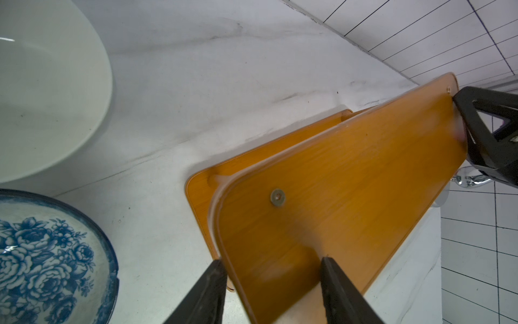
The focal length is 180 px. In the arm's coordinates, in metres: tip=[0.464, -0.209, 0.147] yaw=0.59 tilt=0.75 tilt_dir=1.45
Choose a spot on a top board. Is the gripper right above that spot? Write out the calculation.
Top board: at (350, 182)
Going straight down, the gripper lands at: (268, 265)
Error right in the image ≈ 0.047 m
Error up in the image ≈ 0.040 m
Image right, in the arm's axes = (cos(yaw), sin(yaw)) = (cos(0.59), sin(0.59)) = (0.831, 0.556)
Image up, in the arm's axes = (-sin(yaw), cos(yaw)) = (-0.556, 0.831)
Move = error right · image right + error up · image up = 0.047 · (0.831, 0.556) + 0.040 · (-0.556, 0.831) = (0.017, 0.059) m
Target = tip + move = (0.464, -0.209) + (0.017, 0.059) = (0.481, -0.150) m
Length of the move = √(0.017² + 0.059²) = 0.061 m
Lined up (within 0.02 m)? 0.061 ≥ 0.02, so no
